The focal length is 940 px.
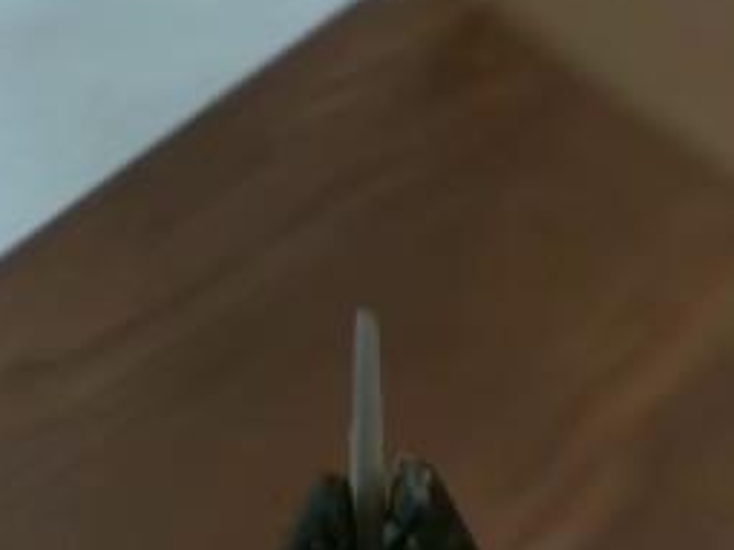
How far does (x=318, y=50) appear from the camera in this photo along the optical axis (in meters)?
0.642

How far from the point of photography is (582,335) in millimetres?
526

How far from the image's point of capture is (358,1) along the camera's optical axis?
0.662 metres

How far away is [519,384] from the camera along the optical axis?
0.516 metres

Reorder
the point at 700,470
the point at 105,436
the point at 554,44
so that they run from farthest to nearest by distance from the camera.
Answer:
1. the point at 554,44
2. the point at 105,436
3. the point at 700,470

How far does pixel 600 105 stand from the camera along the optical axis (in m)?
0.601

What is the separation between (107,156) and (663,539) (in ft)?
1.290

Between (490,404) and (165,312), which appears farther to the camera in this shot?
(165,312)

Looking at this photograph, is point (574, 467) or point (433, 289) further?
point (433, 289)

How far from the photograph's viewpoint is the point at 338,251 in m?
0.564

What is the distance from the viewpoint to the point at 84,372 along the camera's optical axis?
21.26 inches

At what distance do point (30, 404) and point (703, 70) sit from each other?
1.397ft

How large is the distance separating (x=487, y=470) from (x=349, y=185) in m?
0.197

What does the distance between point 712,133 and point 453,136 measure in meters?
0.156

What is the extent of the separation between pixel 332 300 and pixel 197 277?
0.278 feet

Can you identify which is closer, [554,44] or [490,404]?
[490,404]

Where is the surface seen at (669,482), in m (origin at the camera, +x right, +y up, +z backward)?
(0.154, -0.105, -0.485)

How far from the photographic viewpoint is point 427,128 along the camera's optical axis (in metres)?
0.603

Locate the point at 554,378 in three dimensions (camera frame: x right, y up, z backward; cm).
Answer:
(10.2, -5.6, -51.6)

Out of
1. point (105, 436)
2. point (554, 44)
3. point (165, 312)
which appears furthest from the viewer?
point (554, 44)

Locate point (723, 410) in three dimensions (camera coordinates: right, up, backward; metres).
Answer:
(0.188, -0.071, -0.501)

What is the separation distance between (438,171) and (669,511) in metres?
0.238

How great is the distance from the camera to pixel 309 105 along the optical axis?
2.035ft
